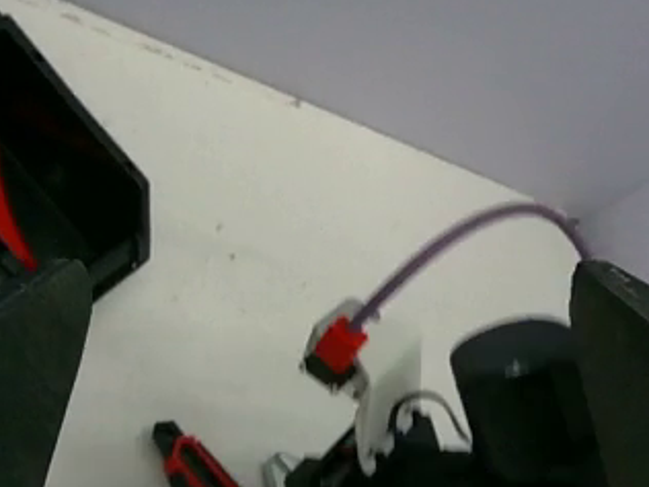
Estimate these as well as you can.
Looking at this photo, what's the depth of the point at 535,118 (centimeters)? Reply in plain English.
Close to 87.1 cm.

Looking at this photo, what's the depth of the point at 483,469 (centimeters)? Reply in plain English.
Close to 36.8 cm.

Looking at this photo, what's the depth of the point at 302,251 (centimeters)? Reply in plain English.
Close to 69.2 cm.

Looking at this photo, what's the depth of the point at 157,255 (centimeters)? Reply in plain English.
Close to 59.2 cm.

